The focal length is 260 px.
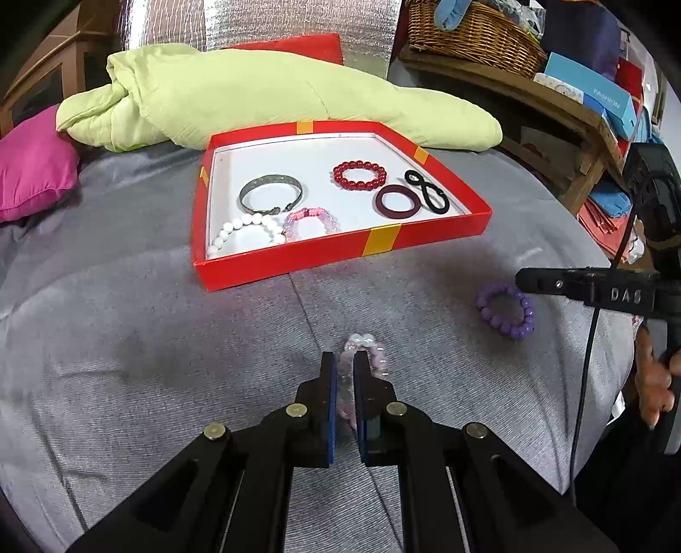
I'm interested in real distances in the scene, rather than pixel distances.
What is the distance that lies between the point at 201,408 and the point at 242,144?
34.8 centimetres

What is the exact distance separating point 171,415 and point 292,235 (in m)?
0.16

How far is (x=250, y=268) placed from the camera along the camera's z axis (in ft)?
0.55

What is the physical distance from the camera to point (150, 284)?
165 millimetres

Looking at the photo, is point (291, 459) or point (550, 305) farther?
point (550, 305)

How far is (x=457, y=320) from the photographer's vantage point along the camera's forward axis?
171 mm

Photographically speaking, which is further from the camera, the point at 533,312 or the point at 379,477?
the point at 533,312

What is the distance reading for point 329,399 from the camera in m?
0.09

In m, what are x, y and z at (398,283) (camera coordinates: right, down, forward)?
(0.043, -0.006, 0.188)

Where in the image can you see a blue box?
(590, 85)

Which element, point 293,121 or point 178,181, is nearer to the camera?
point 178,181

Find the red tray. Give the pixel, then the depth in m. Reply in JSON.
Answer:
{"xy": [385, 245], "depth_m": 0.200}

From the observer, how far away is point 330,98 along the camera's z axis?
316mm

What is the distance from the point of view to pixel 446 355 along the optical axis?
153 mm

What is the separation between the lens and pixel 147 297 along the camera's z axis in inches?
6.19

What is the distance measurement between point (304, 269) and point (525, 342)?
180mm

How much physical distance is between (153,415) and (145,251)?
150mm

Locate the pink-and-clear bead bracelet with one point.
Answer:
[373,353]

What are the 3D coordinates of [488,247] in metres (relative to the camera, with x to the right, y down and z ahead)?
(0.149, -0.045, 0.230)

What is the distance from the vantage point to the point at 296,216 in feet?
0.71
